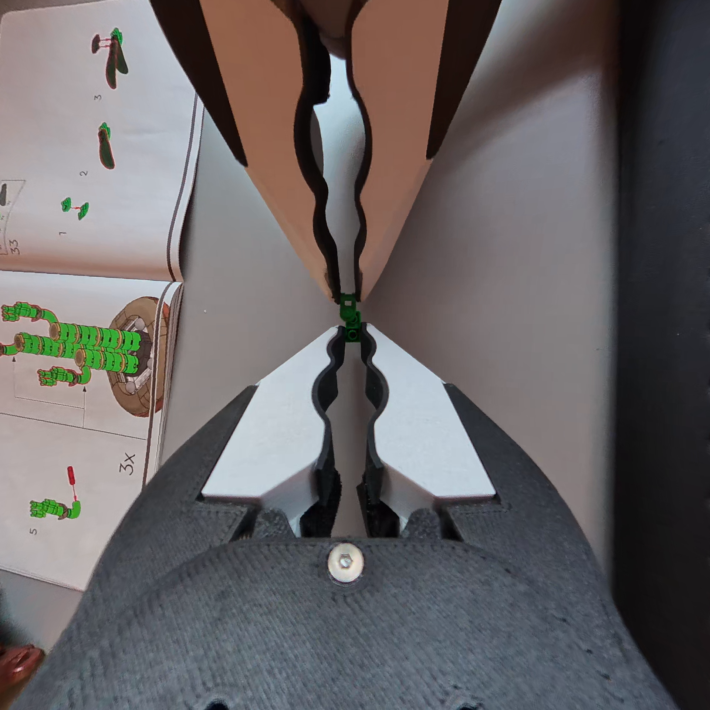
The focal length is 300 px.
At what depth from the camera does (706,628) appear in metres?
0.11

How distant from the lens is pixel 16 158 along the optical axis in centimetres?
21.0

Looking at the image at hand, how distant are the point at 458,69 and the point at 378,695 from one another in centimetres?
13.3

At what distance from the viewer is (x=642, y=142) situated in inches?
5.35

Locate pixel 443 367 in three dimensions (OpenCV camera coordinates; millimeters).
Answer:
(46, 6, 157)

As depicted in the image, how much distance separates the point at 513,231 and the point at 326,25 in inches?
4.60

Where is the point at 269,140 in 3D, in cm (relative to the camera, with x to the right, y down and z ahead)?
(-2.8, -7.0, 9.7)

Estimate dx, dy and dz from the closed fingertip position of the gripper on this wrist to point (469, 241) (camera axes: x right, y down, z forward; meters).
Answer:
(0.061, -0.046, 0.005)

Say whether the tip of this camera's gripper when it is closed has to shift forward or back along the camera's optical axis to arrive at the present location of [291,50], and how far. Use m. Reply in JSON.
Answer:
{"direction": "back", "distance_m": 0.070}

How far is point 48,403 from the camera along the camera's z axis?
19.3 cm

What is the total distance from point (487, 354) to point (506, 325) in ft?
0.06

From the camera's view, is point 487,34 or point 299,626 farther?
point 487,34

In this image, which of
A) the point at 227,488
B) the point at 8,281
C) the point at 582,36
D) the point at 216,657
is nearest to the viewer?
the point at 216,657

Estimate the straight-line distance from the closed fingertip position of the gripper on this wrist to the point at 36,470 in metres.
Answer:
0.23

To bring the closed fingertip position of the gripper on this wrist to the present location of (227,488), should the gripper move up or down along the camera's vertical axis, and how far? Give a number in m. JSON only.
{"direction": "down", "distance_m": 0.044}

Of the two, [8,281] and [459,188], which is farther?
[8,281]

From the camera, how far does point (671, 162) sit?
127mm

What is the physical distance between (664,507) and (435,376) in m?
0.12

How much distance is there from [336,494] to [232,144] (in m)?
0.16

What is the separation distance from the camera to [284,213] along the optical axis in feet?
0.36

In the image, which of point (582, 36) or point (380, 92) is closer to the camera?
point (380, 92)

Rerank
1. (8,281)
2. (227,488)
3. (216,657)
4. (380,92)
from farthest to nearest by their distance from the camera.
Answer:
1. (8,281)
2. (380,92)
3. (227,488)
4. (216,657)

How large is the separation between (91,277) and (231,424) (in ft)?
0.63

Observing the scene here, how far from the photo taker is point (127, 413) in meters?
0.18

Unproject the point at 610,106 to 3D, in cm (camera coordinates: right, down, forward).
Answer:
(12.9, -12.5, 15.0)

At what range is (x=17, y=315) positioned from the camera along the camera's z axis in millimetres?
194

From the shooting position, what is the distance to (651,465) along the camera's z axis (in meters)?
0.12
